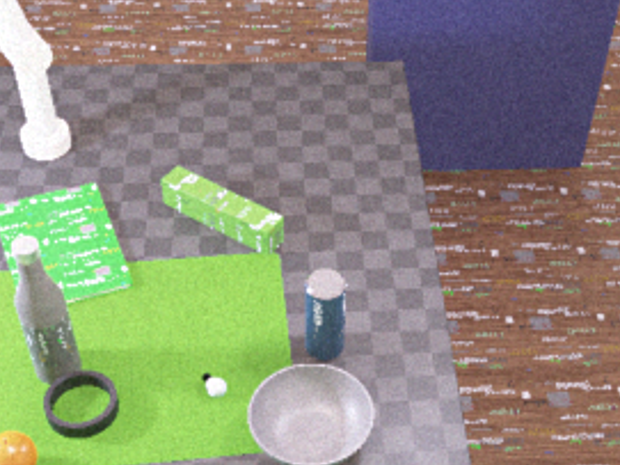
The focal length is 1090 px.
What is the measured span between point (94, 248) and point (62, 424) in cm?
32.4

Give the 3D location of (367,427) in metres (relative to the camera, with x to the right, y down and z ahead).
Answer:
(0.072, 0.245, 1.355)

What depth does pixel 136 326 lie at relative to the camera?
1523 millimetres

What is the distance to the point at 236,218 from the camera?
1608mm

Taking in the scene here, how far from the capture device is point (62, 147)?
176.7 centimetres

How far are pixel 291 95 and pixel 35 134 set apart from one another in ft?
1.411

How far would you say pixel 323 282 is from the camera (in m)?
1.398

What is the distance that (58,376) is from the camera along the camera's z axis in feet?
4.725

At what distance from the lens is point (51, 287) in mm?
1354

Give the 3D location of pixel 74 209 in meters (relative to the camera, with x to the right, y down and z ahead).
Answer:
(-0.354, -0.033, 1.676)

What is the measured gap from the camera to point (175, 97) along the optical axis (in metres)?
1.887

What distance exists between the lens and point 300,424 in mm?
1397
